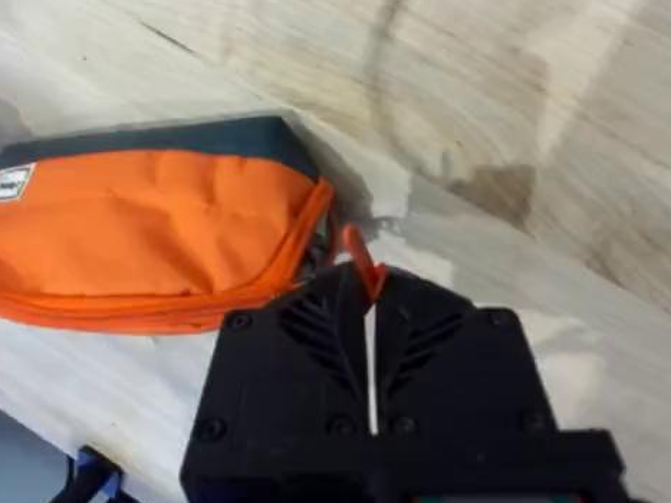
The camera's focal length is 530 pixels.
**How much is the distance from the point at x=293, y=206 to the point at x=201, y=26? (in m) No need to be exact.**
0.10 m

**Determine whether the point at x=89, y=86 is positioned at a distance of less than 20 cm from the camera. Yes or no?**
No

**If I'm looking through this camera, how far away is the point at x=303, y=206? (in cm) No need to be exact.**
23 cm

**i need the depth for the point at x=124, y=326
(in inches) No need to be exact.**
9 in

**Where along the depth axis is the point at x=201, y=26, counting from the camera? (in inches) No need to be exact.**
10 in

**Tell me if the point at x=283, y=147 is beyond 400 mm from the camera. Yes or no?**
No

